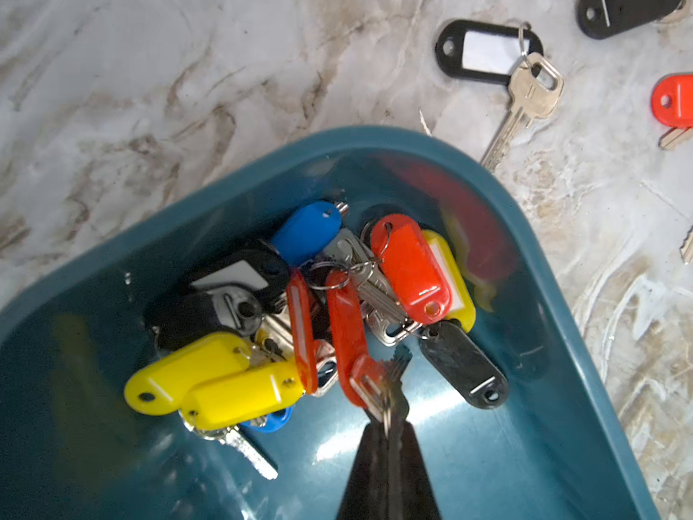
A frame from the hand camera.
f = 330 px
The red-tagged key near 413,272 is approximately two centimetres in width.
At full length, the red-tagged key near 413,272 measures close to four centimetres.
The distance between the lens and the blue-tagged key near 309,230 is twelve centimetres.
